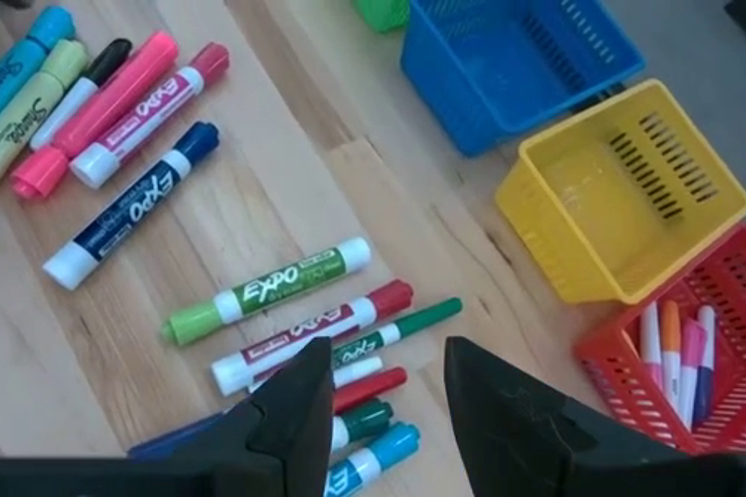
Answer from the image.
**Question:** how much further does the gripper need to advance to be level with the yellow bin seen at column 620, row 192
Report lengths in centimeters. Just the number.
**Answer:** 27.3

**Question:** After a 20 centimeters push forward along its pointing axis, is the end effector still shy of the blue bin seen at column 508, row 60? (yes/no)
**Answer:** Yes.

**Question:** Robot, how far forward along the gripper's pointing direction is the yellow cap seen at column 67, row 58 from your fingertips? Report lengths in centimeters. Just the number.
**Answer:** 20.0

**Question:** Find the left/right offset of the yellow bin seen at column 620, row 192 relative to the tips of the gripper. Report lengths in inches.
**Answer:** right by 8.0

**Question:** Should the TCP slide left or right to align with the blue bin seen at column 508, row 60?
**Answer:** right

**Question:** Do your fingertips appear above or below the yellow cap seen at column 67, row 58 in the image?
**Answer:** Below.

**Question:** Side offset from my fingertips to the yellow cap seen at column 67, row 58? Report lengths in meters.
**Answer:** left by 0.167

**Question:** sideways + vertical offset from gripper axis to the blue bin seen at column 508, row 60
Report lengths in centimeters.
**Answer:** right by 12.1, then up by 7.7

